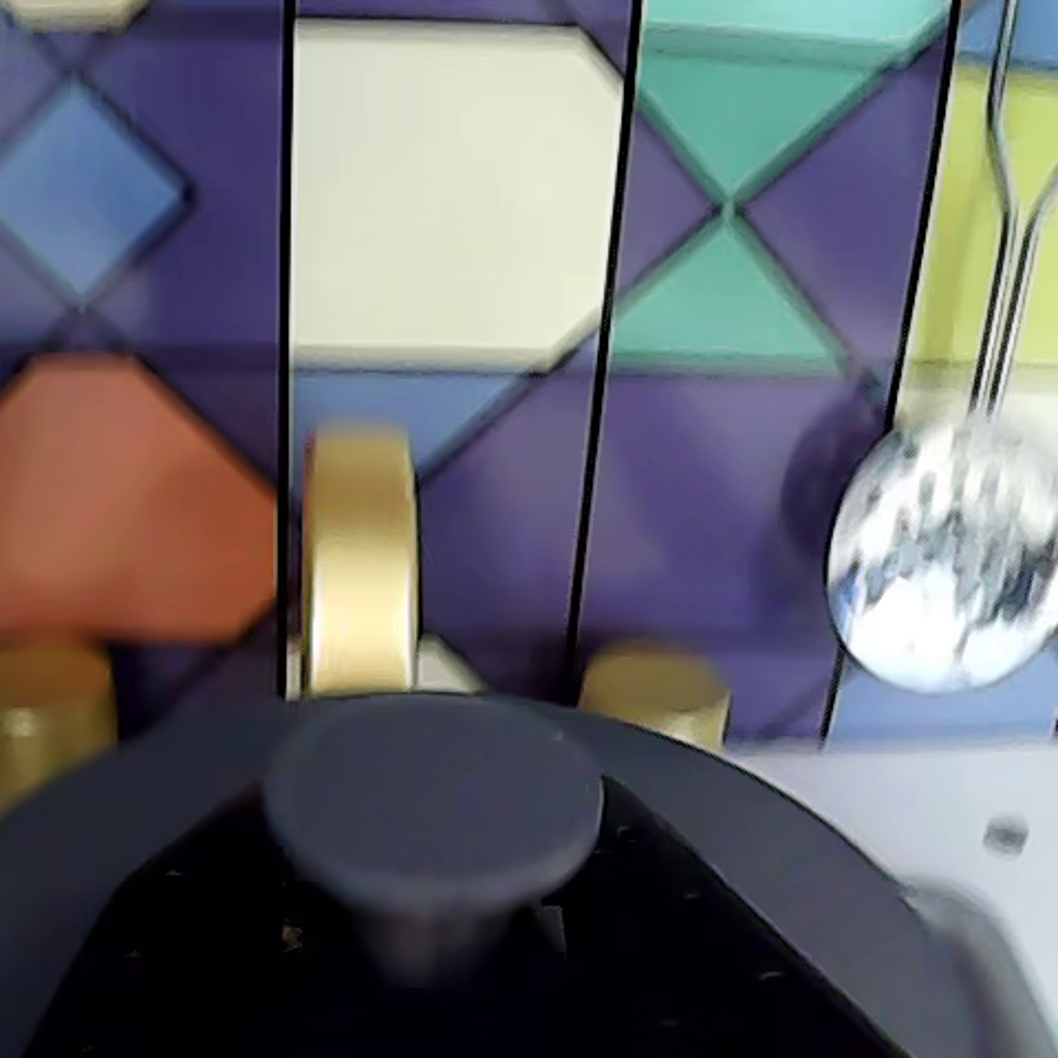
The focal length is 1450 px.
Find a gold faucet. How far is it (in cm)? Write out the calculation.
Pixel: (364, 563)
Opposite edges: (303, 559), (417, 559)
Span in pixels = 417 - 303 = 114 px
Real span: about 1.5 cm
Distance from the camera = focal length * real span / span in pixels = 1450 * 1.5 / 114 = 19.1 cm
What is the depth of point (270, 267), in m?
0.249
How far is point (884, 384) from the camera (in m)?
0.267
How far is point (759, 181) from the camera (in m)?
0.247
